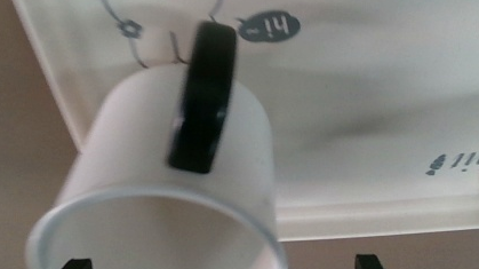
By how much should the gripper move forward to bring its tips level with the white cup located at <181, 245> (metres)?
Something like 0.052 metres.

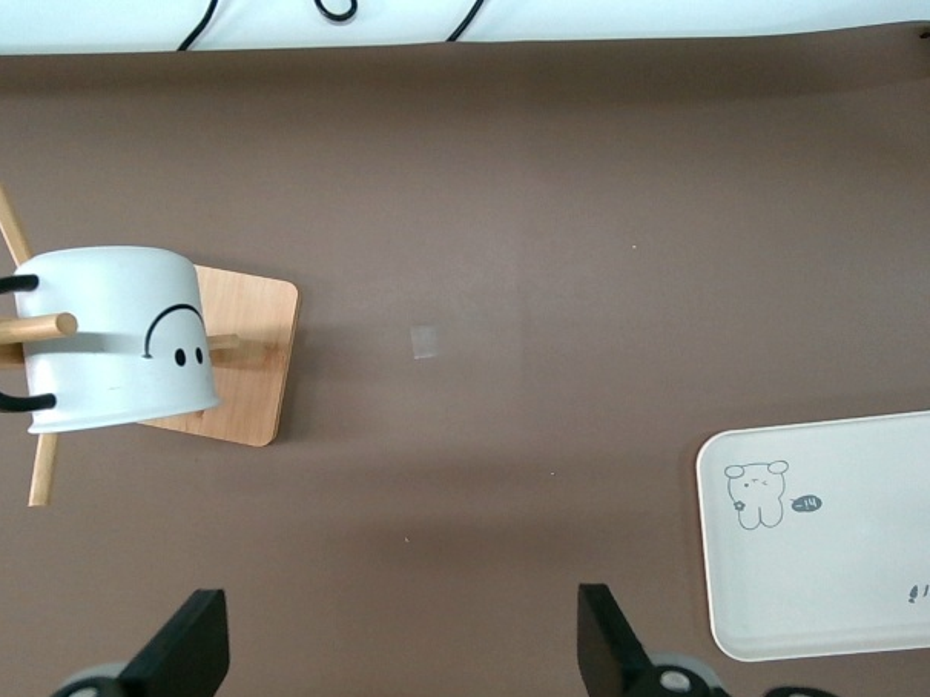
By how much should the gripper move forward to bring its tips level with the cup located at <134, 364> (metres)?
Something like 0.134 metres.

